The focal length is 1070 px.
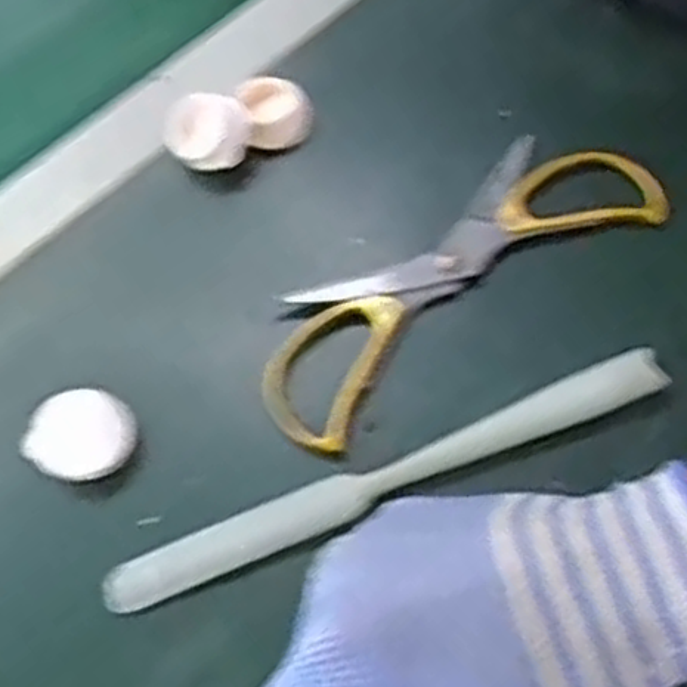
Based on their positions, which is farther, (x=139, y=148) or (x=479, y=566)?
(x=139, y=148)

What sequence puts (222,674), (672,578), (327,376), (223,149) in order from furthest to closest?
(223,149) → (327,376) → (222,674) → (672,578)

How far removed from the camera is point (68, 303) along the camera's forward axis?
48.6 cm

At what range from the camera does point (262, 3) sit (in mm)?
581

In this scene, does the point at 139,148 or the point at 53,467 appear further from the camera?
the point at 139,148

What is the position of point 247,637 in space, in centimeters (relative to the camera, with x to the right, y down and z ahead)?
(-3.5, 11.1, 41.3)

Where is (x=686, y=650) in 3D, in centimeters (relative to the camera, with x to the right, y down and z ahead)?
(8.9, 8.0, 27.0)

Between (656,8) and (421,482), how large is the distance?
0.920 ft

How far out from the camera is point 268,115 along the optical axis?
51.7cm

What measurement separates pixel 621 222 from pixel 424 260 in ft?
0.302

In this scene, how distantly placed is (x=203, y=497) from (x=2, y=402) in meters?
0.098

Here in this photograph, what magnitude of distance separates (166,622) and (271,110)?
0.241 metres

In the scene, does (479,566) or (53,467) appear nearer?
(479,566)

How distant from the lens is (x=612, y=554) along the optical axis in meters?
0.279

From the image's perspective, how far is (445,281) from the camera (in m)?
0.469

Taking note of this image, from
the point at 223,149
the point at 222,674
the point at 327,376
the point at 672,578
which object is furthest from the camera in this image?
the point at 223,149

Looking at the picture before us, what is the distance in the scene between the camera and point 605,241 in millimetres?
479

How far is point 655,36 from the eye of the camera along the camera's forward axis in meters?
0.548

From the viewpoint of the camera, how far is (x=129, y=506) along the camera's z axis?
1.478 feet

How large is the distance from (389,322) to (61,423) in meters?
0.140

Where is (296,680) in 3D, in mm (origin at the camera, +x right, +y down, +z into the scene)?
(-12, 87, 280)

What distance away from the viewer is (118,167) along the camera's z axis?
1.777 ft

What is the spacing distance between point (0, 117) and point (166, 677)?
425 mm
